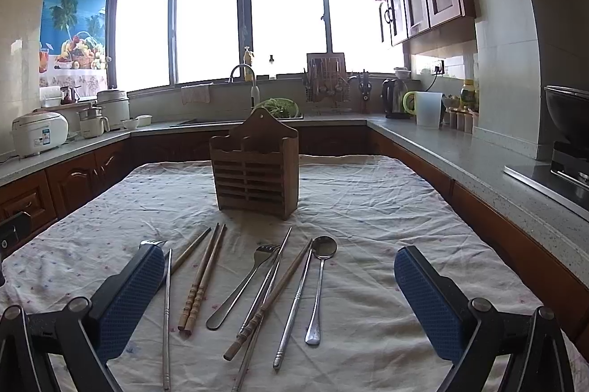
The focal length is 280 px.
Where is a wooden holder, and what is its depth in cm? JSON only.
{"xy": [255, 163], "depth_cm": 46.8}
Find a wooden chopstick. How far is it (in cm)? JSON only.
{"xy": [208, 252], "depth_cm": 37.0}
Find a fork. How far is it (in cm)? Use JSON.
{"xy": [263, 252], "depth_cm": 37.1}
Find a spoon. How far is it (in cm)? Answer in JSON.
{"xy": [322, 246], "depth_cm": 36.5}
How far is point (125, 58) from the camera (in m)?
2.203
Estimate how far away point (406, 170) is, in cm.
66.6
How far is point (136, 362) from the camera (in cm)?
17.8
